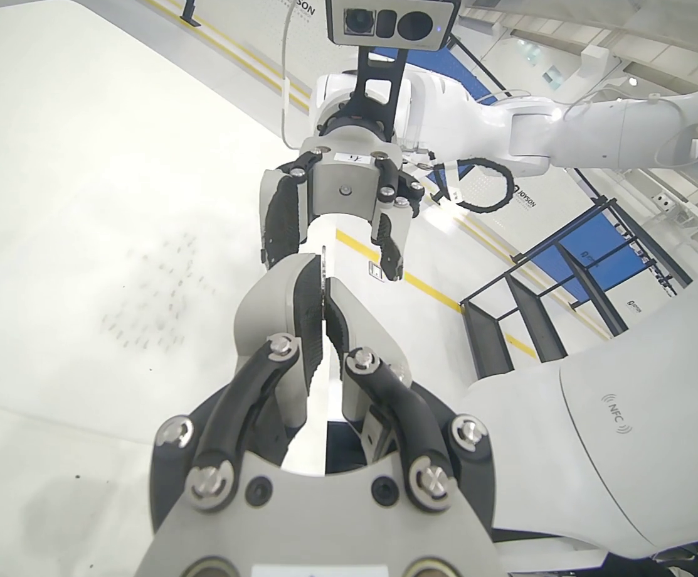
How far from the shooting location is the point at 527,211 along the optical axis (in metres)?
3.88

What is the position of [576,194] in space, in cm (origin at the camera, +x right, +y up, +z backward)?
(271.9, 112.1, -360.8)

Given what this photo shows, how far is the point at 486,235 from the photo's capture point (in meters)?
4.24

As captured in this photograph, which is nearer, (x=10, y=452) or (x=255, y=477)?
(x=255, y=477)

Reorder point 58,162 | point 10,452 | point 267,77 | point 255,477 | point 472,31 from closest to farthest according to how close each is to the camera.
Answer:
point 255,477, point 10,452, point 58,162, point 267,77, point 472,31

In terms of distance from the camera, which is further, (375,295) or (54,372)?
(375,295)

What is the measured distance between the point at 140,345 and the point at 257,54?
328.4cm

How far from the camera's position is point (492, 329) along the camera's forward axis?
2423mm

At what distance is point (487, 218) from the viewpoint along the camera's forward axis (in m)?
4.08

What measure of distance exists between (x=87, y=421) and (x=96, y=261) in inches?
5.44

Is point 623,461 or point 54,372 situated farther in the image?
point 623,461

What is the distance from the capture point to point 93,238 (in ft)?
0.84

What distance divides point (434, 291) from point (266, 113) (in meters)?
1.93

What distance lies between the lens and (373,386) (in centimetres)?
8.5

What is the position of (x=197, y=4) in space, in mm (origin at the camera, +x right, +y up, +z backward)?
(-1288, 2424, -2293)

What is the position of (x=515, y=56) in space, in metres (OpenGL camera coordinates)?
(2.647, 3.654, -4.614)

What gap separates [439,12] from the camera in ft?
0.47

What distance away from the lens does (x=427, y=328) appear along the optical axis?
200.0cm

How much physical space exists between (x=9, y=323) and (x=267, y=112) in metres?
2.60

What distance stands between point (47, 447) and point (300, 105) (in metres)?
3.21

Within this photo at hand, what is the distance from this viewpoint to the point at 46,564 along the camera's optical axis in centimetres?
14.0

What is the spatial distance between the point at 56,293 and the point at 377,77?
0.30 meters

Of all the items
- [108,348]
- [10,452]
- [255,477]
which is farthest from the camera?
[108,348]
